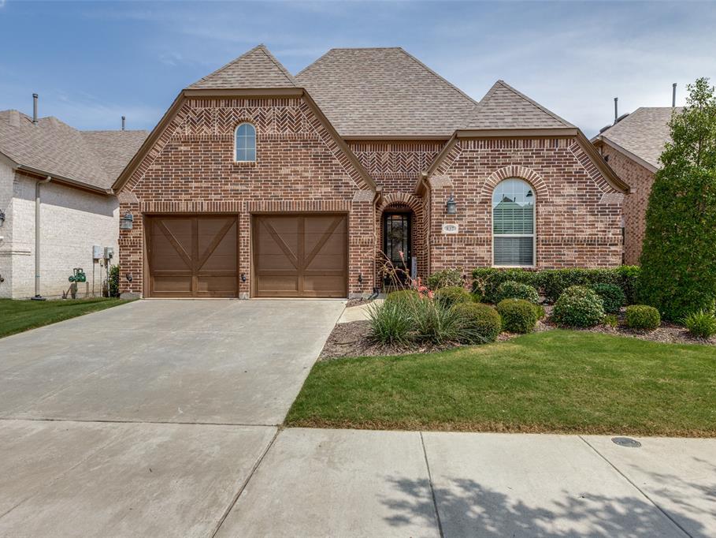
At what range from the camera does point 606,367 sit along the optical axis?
5.63 metres

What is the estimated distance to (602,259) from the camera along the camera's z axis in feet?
36.8

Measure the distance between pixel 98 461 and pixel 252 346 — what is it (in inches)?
144

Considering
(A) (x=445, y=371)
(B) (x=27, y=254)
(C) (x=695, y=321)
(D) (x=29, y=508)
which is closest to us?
(D) (x=29, y=508)

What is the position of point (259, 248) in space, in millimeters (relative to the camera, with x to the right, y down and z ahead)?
(-2915, -600, 12227)

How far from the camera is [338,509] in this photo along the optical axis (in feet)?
9.32

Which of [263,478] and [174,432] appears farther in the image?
[174,432]

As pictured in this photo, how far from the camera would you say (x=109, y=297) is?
13.6 m

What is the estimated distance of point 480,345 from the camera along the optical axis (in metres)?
6.79

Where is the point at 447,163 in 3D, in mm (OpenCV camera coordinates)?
(2604, -3037, 11666)

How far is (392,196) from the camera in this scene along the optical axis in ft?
46.5

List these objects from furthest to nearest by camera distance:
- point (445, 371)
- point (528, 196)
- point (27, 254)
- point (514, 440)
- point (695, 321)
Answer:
point (27, 254) > point (528, 196) > point (695, 321) > point (445, 371) > point (514, 440)

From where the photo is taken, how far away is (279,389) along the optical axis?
523cm

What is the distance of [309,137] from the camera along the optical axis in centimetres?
1201

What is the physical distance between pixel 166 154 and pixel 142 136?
11207 millimetres

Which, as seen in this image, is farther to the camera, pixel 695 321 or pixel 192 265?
pixel 192 265

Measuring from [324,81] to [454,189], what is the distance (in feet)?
27.6

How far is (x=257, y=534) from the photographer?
260cm

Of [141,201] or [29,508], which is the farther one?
[141,201]

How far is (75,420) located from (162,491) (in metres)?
2.10

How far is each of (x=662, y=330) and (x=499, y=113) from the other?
7228 millimetres

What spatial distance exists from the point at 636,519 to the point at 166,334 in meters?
7.80

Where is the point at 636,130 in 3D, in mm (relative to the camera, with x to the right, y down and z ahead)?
(12044, -5967, 17150)
